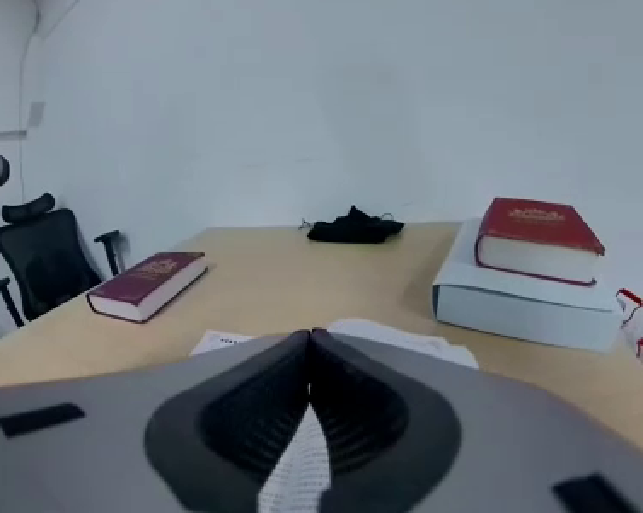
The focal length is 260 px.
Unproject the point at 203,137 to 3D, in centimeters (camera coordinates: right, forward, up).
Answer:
(-42.3, 79.8, 41.3)

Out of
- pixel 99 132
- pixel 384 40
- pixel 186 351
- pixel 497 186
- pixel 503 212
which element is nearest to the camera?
pixel 186 351

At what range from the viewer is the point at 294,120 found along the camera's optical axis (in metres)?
0.706

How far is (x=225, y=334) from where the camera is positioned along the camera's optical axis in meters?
0.354

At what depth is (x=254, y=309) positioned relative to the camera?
43.4cm

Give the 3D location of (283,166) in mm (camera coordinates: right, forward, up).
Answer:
(-120, 776, 285)

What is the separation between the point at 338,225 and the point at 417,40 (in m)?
0.578

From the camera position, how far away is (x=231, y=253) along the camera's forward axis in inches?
26.83

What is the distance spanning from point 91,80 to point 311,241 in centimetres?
136.9

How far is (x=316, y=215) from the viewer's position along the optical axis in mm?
819

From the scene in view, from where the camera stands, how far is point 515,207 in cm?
43.8

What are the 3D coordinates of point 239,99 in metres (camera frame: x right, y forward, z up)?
(-0.270, 0.713, 0.504)

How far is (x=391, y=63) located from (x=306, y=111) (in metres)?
0.287

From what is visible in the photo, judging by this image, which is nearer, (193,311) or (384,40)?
(193,311)

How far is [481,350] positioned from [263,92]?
83.5 centimetres

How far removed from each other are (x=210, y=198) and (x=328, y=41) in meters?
0.673

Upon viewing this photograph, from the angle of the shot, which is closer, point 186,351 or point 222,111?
point 186,351

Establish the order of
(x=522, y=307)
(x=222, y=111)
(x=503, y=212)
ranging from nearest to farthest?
1. (x=522, y=307)
2. (x=503, y=212)
3. (x=222, y=111)

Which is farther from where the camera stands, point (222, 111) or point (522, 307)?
point (222, 111)

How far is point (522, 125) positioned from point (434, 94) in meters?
0.275

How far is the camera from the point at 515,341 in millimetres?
293

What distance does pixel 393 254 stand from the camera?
574mm

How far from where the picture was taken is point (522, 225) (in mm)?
341
